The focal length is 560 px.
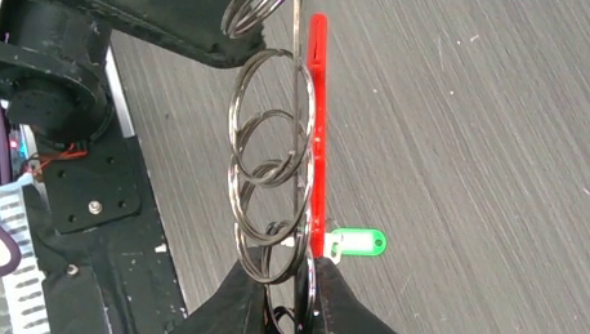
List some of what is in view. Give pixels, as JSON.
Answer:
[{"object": "keyring", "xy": [271, 178]}]

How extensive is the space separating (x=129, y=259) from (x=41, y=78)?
16.1 cm

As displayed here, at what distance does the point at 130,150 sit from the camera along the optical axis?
479 mm

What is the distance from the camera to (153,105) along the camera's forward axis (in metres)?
0.496

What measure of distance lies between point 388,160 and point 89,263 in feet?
0.869

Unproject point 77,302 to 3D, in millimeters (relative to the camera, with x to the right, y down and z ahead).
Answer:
(-168, 105, 428)

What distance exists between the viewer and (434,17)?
0.553 meters

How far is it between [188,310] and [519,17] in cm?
42.4

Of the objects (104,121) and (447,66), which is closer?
(104,121)

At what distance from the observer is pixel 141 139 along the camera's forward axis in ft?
1.587

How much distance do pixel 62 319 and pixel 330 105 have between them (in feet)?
0.938

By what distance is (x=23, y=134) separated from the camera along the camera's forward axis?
475 mm

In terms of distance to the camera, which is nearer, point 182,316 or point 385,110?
point 182,316

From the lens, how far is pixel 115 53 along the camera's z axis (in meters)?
0.512

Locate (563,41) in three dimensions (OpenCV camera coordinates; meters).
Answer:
(0.267, -0.124, 0.556)

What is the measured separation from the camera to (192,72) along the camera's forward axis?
1.674ft

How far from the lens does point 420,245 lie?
0.470 meters

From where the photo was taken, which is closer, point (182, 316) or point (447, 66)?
point (182, 316)
